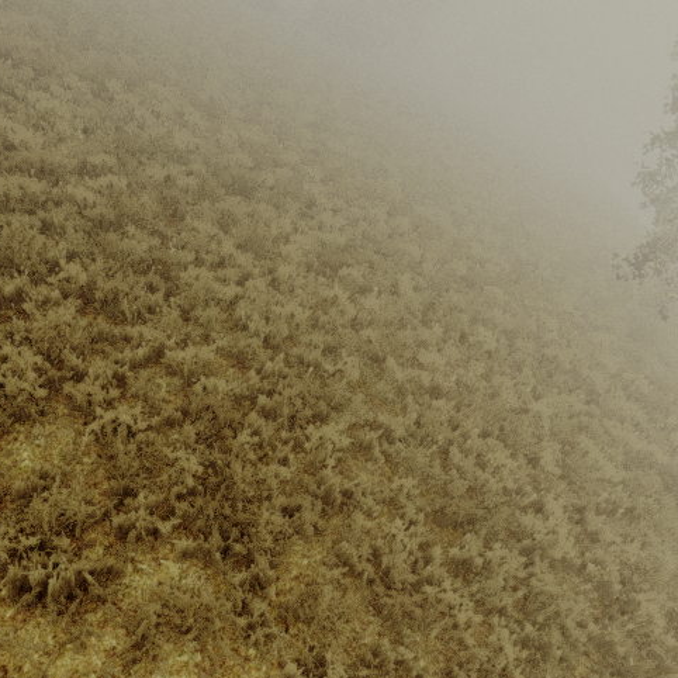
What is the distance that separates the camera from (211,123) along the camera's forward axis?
13.1 m

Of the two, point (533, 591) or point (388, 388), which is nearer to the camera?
point (533, 591)

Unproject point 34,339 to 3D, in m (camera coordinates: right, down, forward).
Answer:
(-3.38, 0.03, 5.23)

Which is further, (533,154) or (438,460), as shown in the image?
(533,154)

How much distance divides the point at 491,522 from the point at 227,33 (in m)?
28.7

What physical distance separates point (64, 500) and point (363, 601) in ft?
9.89

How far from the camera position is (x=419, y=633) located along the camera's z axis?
4.47 metres

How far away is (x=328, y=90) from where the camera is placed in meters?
24.1

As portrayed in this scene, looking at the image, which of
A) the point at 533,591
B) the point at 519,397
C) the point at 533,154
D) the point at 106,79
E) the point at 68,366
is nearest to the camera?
the point at 533,591

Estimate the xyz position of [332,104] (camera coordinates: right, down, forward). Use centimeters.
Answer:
(-22, -1118, 2262)

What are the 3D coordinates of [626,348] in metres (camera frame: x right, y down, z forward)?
(7.92, 0.27, 11.95)

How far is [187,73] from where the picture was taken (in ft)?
56.2

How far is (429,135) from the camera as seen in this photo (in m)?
26.8

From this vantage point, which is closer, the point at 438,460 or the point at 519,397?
the point at 438,460

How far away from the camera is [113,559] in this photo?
4.11 meters

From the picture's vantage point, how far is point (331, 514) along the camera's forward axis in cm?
525

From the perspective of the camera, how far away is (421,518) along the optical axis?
211 inches

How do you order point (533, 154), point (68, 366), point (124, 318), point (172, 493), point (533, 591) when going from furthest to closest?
1. point (533, 154)
2. point (124, 318)
3. point (68, 366)
4. point (533, 591)
5. point (172, 493)

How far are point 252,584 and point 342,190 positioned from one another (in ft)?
35.7

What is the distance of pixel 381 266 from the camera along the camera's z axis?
9886mm
